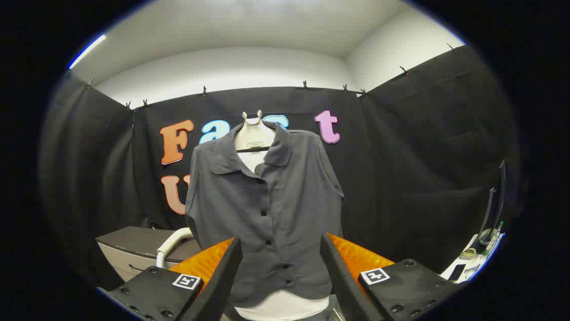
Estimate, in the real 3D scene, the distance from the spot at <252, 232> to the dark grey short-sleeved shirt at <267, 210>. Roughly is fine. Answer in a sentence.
It comes to 8 centimetres.
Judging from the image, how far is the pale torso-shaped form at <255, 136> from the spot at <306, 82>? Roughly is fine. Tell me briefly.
Just about 115 centimetres.
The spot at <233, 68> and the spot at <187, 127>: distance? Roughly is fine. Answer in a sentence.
It comes to 107 centimetres.
